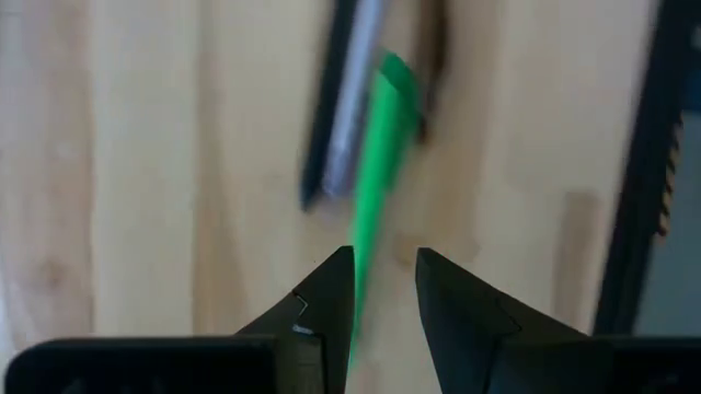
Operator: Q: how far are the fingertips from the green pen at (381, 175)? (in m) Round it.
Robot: Distance is 0.05 m.
